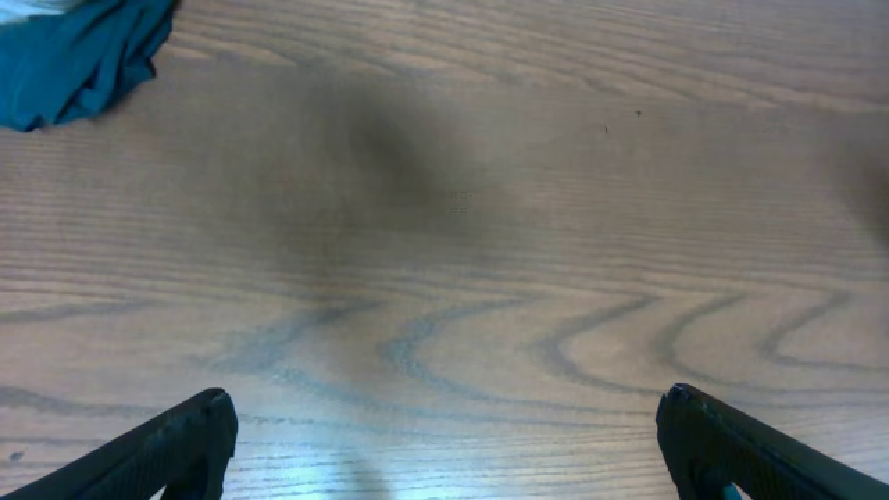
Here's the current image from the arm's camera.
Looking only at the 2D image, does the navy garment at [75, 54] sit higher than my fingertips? yes
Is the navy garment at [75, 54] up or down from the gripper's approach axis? up
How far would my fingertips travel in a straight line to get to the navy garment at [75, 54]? 34.0 cm
